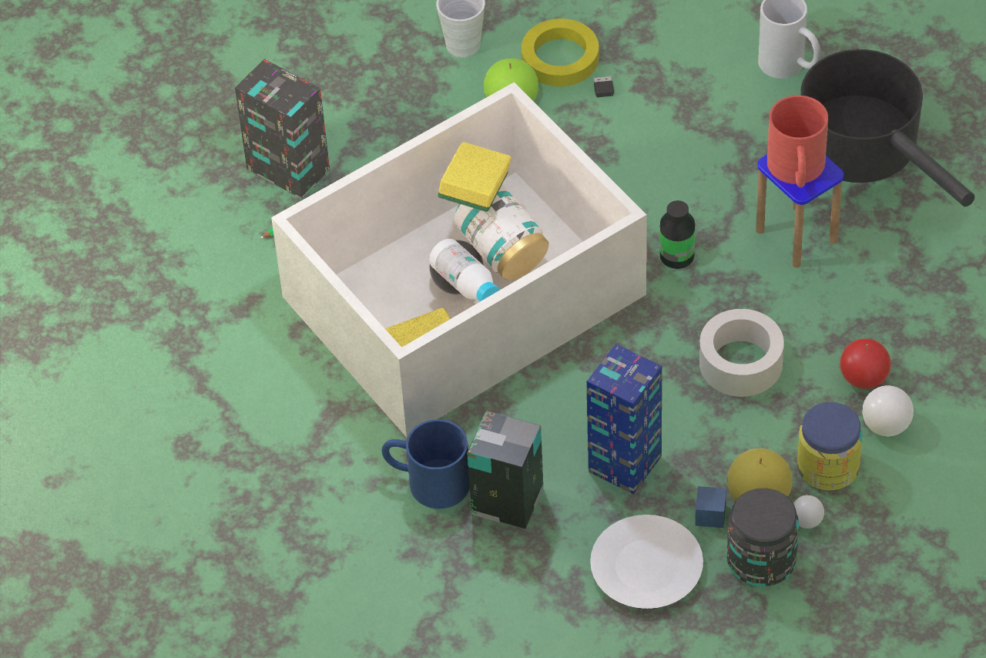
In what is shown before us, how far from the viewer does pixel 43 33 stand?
15.497ft

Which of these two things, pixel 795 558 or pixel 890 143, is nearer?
pixel 795 558

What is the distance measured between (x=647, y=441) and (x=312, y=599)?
477 mm

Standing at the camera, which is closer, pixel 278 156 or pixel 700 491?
pixel 700 491

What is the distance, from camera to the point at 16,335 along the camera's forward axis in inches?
172.21

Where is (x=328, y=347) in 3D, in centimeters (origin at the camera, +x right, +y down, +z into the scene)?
(-22.3, 2.5, 433.6)

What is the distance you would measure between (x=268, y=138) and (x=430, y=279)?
303mm

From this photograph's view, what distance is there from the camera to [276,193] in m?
4.51

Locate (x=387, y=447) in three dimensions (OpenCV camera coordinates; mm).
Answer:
(-138, 154, 4153)

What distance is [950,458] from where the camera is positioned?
419.0 cm

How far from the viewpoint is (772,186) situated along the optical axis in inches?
176.77

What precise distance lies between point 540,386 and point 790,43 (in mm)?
662

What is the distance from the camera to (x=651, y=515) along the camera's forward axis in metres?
4.13

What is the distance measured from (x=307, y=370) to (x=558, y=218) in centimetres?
42.8

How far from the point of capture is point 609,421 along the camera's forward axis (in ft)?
13.38

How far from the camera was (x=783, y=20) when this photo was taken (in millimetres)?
4610

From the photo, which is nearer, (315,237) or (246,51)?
(315,237)
